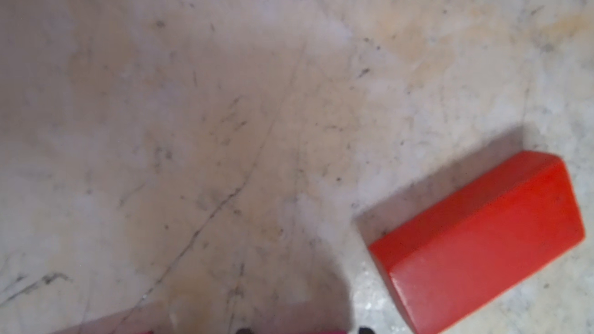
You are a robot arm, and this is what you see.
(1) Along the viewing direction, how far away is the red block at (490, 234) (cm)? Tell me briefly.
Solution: The red block at (490, 234) lies at roughly 9.1cm from the camera.
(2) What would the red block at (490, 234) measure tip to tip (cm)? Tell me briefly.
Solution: In the real world, the longest dimension of the red block at (490, 234) is about 6.2cm.
